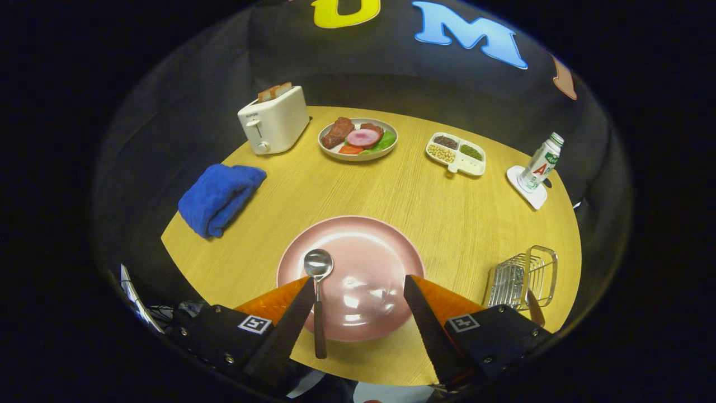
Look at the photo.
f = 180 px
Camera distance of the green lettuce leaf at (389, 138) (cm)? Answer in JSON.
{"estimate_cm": 43.6}

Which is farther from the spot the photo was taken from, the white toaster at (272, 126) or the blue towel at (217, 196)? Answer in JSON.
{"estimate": "white toaster"}

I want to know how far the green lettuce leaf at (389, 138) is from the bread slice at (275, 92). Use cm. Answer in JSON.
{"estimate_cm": 33.0}

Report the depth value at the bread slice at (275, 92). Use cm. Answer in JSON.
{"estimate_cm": 32.9}

